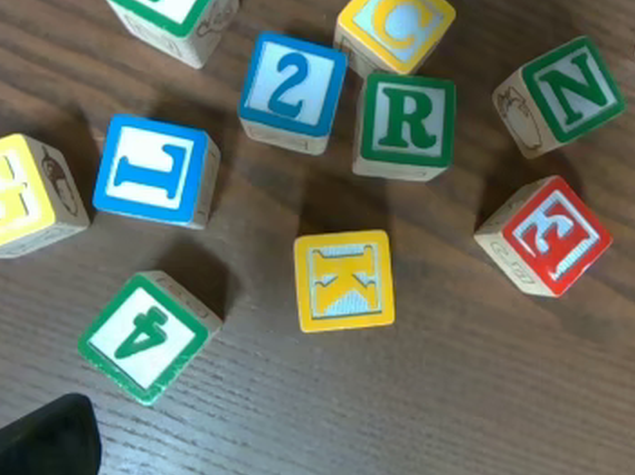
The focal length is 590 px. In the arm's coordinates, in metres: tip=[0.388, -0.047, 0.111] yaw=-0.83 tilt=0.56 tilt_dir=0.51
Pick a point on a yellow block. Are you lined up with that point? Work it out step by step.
Yellow block: at (344, 295)
Where the gripper would land: (322, 345)
Gap right in the image ~ 0.006 m
Gap up in the image ~ 0.019 m
Image right, in the arm's axes = (cos(yaw), sin(yaw)) = (cos(-0.83), sin(-0.83)) = (0.675, -0.738)
Image up, in the arm's axes = (-sin(yaw), cos(yaw)) = (0.738, 0.675)
Move = gap right * image right + gap up * image up = 0.006 * (0.675, -0.738) + 0.019 * (0.738, 0.675) = (0.018, 0.008) m
Goal = tip + move = (0.388, -0.047) + (0.018, 0.008) = (0.406, -0.039) m
Length of the move = sqrt(0.018**2 + 0.008**2) = 0.01970 m
Lined up (within 0.02 m)? 0.01970 < 0.02, so yes
